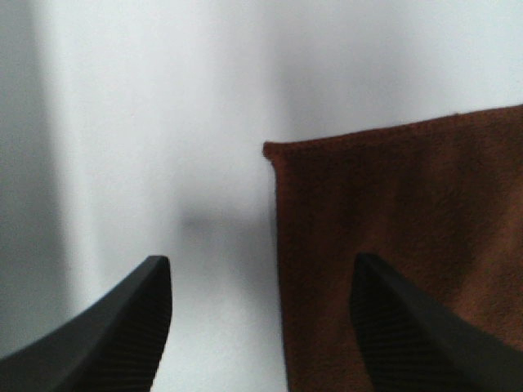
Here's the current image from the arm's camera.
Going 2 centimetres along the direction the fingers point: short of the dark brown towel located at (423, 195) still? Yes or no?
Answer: yes
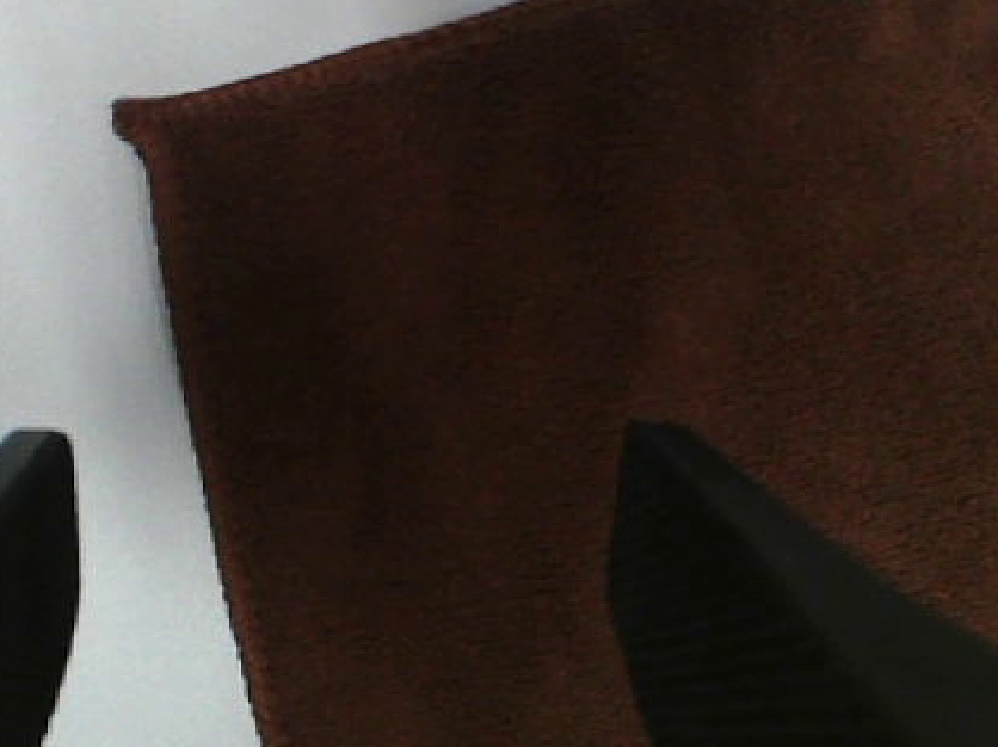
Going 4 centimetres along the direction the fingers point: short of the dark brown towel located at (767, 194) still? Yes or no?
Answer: yes
